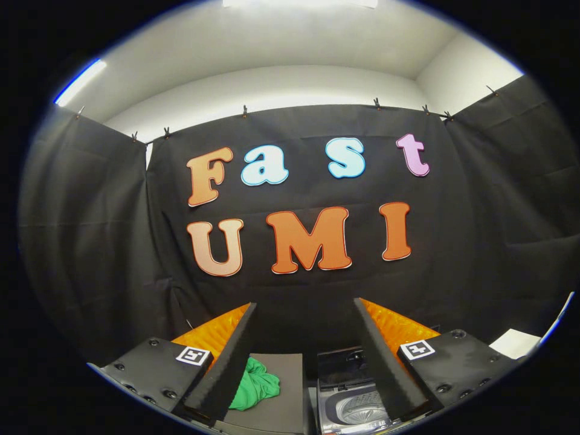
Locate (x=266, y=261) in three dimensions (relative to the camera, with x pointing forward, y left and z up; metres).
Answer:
(0.927, 0.117, -0.240)

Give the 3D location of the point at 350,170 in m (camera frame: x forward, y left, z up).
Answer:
(0.920, -0.295, 0.271)

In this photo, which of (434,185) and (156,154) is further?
(156,154)

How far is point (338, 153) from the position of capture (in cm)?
93.6

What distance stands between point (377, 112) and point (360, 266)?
101.5cm

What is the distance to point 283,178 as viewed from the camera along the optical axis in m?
0.951

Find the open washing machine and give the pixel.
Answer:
(356, 406)

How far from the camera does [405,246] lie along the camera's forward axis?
856mm

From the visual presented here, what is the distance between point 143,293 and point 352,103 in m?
1.729

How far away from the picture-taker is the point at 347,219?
89.8 cm

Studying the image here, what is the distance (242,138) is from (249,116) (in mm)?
181

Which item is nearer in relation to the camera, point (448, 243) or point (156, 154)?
point (448, 243)

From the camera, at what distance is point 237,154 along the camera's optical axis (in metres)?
0.991

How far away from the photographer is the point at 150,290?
79.4 centimetres

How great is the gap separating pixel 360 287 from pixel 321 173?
2.198 ft

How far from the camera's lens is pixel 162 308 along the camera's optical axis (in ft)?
2.683

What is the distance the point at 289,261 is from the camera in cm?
91.3
